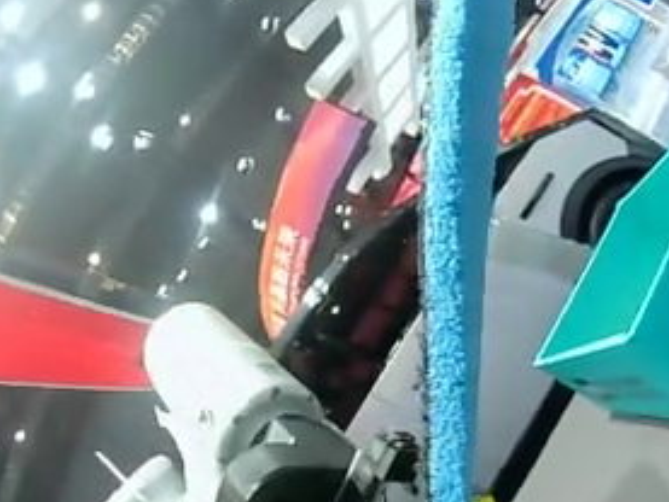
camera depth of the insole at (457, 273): 0.06 m
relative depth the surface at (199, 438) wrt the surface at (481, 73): 0.30 m
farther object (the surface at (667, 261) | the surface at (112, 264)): The surface at (112, 264)
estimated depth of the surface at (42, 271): 5.16 m
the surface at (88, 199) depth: 5.35 m
